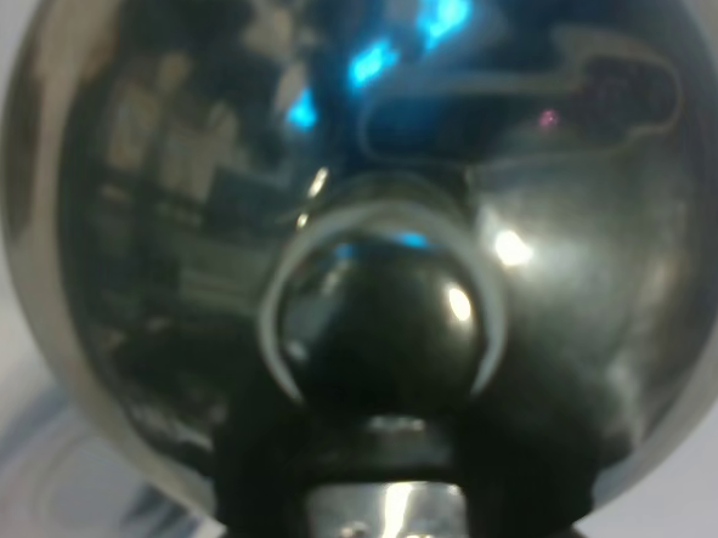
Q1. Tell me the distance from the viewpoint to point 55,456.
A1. About 21.6 cm

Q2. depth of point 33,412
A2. About 20.5 cm

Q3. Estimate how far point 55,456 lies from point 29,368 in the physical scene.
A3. About 3.4 cm

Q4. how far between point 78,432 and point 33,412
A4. About 1.9 cm

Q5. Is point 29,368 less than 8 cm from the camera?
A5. No

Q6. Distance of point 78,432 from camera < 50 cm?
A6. Yes

